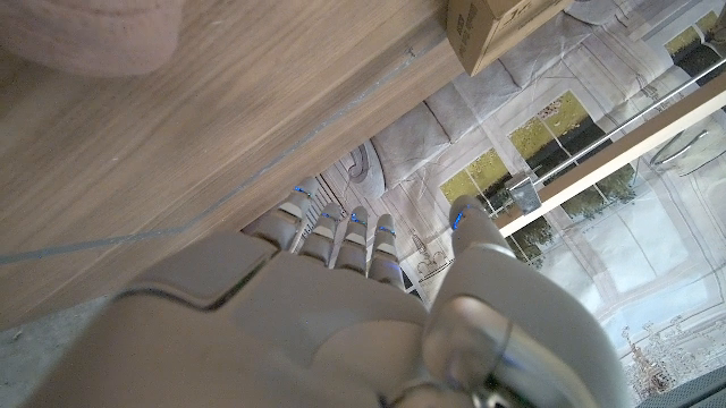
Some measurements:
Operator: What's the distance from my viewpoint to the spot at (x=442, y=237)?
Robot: Close to 63.3 centimeters.
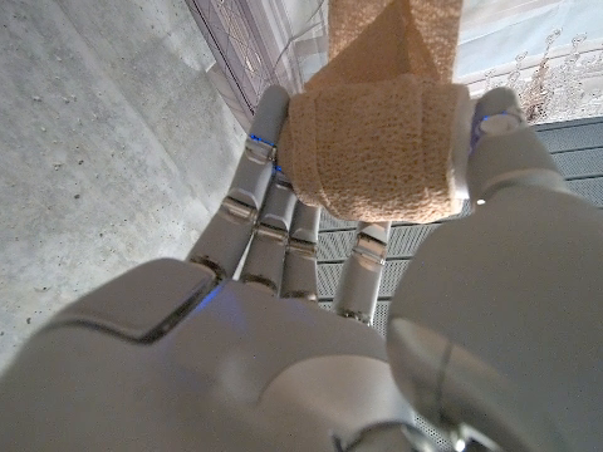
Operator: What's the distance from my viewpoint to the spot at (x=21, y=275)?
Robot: Close to 42.9 centimeters.
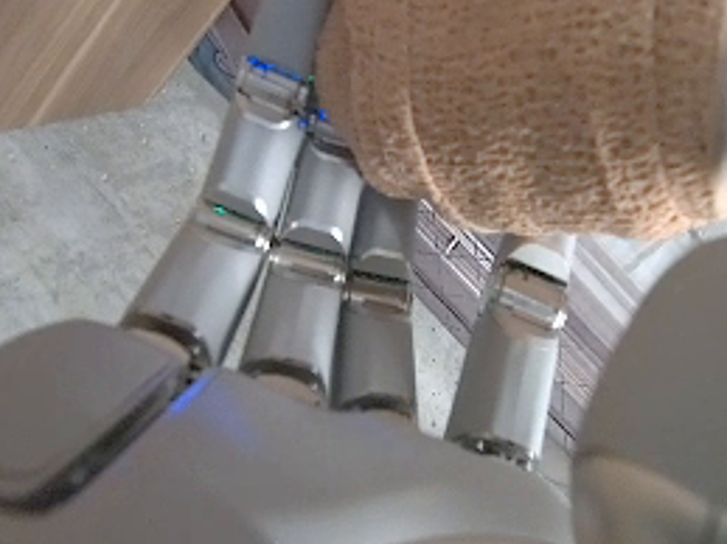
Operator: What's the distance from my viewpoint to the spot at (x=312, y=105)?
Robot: Close to 11.8 centimeters.
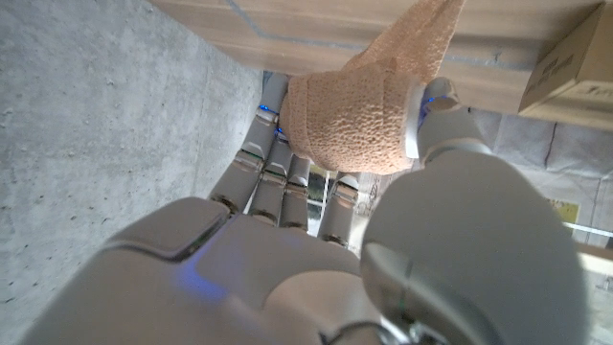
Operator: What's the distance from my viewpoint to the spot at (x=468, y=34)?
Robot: Close to 28.6 centimeters.
